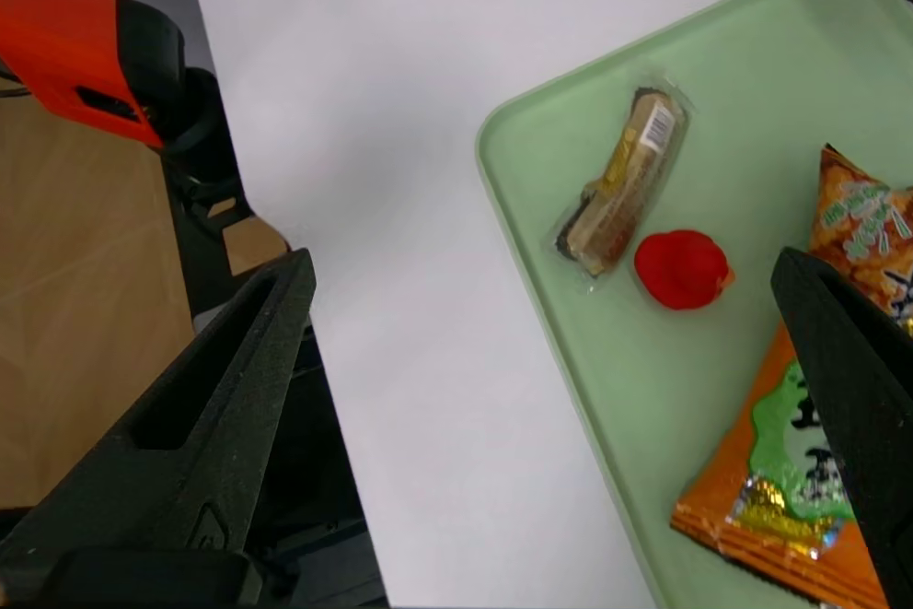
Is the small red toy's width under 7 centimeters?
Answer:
Yes
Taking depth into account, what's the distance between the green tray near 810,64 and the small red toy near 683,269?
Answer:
Around 16.7 centimeters.
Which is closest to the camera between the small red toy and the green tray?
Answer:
The small red toy is closer to the camera.
